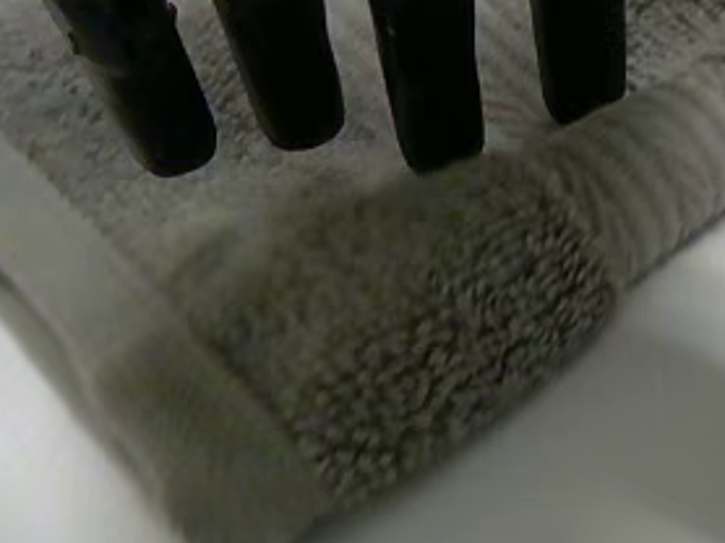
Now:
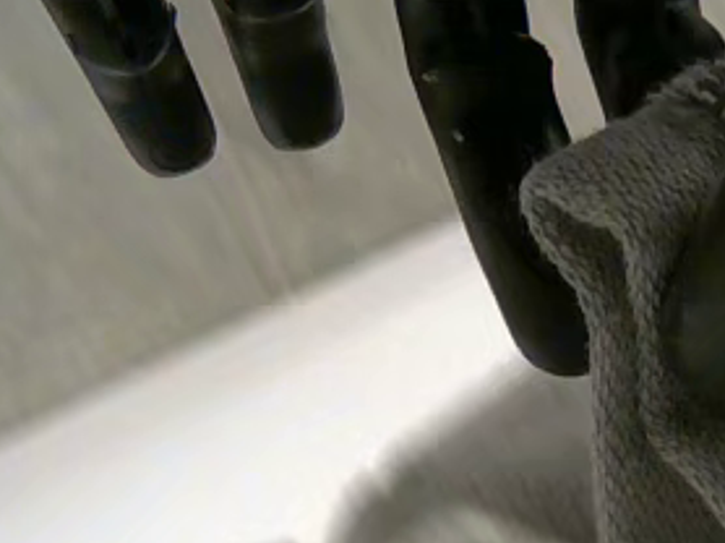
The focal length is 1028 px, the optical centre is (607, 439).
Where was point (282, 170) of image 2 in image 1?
out of view
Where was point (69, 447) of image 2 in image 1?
out of view
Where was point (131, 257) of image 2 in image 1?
out of view
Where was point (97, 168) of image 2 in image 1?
out of view
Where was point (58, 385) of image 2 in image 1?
out of view
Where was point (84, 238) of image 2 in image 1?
out of view
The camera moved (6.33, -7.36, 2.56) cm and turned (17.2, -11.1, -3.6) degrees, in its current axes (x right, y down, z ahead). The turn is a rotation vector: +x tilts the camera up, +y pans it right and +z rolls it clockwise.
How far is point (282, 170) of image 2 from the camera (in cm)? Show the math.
Match in image 1: out of view, so can't triangulate
Estimated depth ≈ 65.2 cm
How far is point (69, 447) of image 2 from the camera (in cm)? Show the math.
Match in image 1: out of view, so can't triangulate
Estimated depth ≈ 53.2 cm
